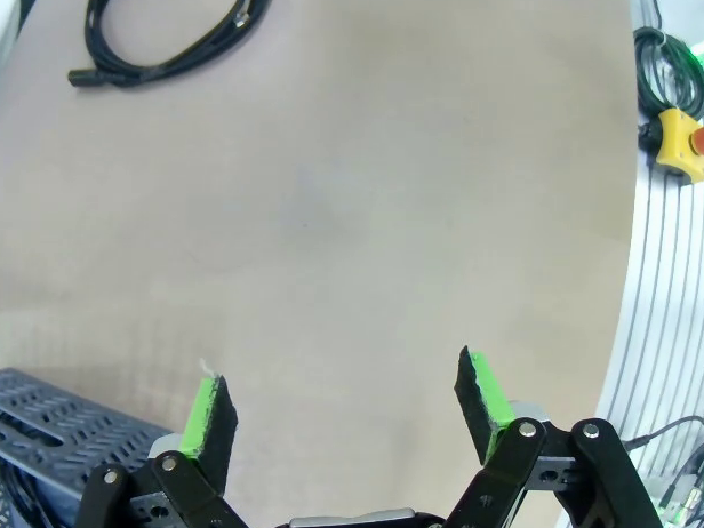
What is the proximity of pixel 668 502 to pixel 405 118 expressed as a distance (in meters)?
0.59

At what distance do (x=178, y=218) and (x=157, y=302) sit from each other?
0.06 metres

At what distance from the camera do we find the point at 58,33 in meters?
0.28

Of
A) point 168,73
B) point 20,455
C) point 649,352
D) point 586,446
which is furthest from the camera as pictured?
point 649,352

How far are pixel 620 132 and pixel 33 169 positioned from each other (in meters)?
0.50

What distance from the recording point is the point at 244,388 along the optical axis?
0.27 metres

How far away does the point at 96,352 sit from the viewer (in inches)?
10.70

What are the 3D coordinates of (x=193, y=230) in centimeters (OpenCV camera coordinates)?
(-11.1, -2.4, 27.6)

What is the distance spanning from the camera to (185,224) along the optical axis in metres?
0.28

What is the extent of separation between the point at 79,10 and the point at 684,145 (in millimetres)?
686

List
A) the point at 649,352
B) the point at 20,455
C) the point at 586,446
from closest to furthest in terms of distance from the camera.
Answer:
the point at 586,446 → the point at 20,455 → the point at 649,352

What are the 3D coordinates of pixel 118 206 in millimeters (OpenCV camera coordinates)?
(-175, -44, 275)

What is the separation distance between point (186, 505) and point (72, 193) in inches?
11.53

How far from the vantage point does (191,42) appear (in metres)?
0.28

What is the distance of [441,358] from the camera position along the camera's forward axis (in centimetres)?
27.9

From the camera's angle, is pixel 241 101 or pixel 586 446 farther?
pixel 241 101

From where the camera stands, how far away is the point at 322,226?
10.97 inches

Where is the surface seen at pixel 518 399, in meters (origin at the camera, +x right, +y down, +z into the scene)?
(0.123, 0.100, 0.279)

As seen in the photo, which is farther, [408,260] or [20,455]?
[408,260]

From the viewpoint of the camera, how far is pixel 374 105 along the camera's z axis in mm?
282

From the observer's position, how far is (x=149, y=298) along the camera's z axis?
274 millimetres

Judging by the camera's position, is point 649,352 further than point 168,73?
Yes

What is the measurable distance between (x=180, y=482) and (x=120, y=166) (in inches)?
10.54
